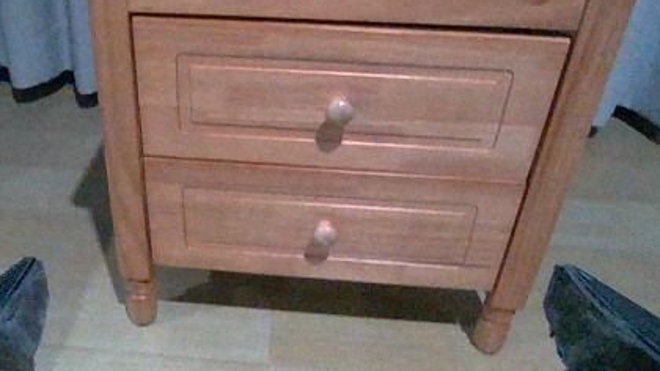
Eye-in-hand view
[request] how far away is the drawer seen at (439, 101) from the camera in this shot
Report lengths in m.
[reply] Maybe 0.54 m.
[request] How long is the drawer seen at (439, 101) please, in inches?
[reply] That's around 14 in.
